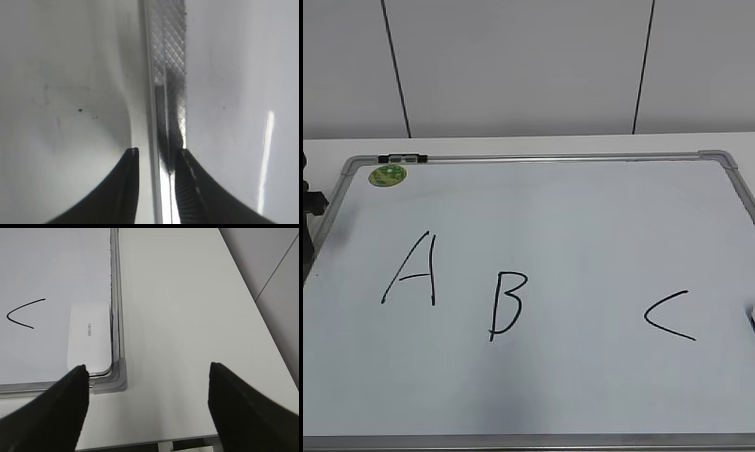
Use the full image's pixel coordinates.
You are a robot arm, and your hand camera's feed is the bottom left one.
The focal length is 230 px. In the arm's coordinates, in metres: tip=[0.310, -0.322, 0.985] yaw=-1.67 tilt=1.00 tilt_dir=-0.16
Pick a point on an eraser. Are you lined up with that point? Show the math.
Eraser: at (89, 337)
Going straight down, the gripper lands at: (132, 438)
Error right in the image ≈ -0.065 m
Error up in the image ≈ 0.130 m
Image right, in the arm's axes = (cos(yaw), sin(yaw)) = (cos(-1.67), sin(-1.67)) = (-0.099, -0.995)
Image up, in the arm's axes = (-sin(yaw), cos(yaw)) = (0.995, -0.099)
Move = error right × image right + error up × image up = -0.065 × (-0.099, -0.995) + 0.130 × (0.995, -0.099) = (0.136, 0.052) m
Goal = tip + move = (0.310, -0.322) + (0.136, 0.052) = (0.446, -0.270) m
Length of the move = √(0.136² + 0.052²) = 0.146 m
Lined up (within 0.02 m)? 0.146 ≥ 0.02, so no
